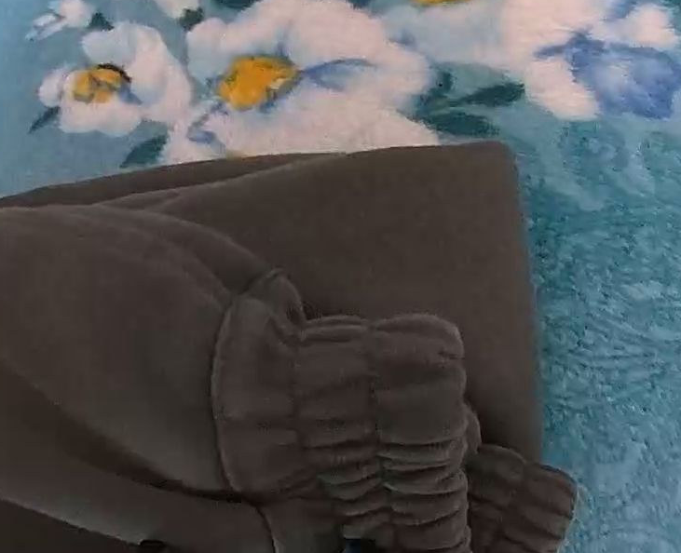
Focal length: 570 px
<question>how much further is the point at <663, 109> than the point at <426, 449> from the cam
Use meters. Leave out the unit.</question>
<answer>0.038</answer>
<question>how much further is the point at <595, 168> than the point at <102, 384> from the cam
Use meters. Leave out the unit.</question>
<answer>0.037</answer>
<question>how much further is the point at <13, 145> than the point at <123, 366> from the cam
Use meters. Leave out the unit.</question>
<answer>0.086</answer>
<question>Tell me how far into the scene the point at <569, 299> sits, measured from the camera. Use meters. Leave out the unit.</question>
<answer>0.147</answer>
